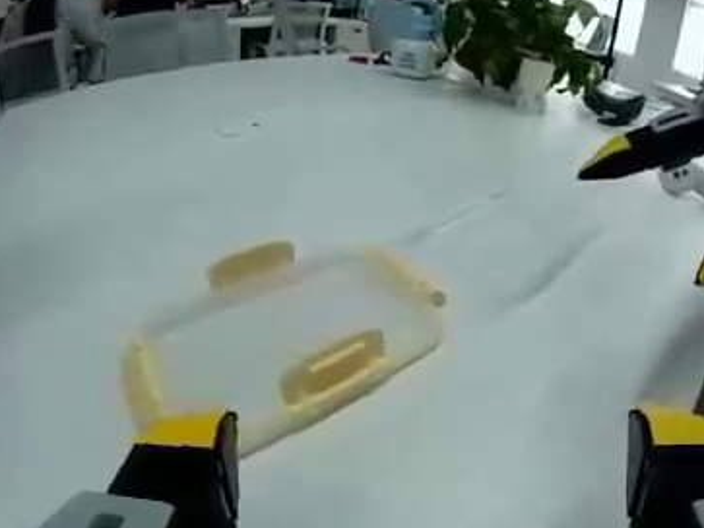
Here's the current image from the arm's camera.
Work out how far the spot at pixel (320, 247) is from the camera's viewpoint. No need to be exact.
33 cm or so.
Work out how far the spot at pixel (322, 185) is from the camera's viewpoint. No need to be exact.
41 cm or so.
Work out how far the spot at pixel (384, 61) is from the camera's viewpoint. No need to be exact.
109 cm or so.
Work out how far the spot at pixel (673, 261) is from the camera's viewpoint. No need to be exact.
32 cm or so.
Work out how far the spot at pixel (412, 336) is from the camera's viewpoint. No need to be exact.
25 cm or so.
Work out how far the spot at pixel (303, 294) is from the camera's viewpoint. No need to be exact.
28 cm or so.
